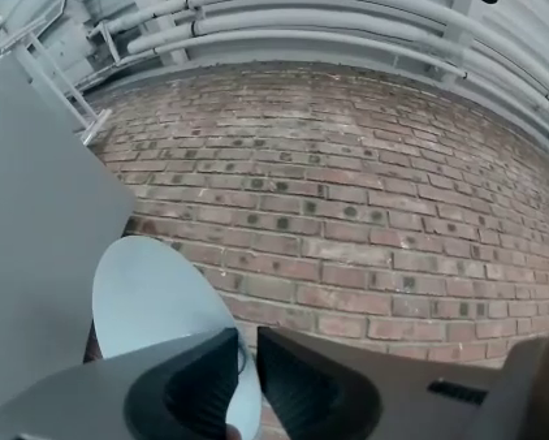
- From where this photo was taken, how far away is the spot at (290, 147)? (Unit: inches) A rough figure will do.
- Roughly 26in.
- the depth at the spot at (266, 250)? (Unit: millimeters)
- It's 492mm away.
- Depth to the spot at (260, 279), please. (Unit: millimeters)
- Around 460mm.
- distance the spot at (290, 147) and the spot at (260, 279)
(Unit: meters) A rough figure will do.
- That's roughly 0.44m.
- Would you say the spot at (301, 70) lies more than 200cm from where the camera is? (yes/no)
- no
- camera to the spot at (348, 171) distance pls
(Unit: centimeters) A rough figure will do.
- The camera is 60cm from the spot at (348, 171).
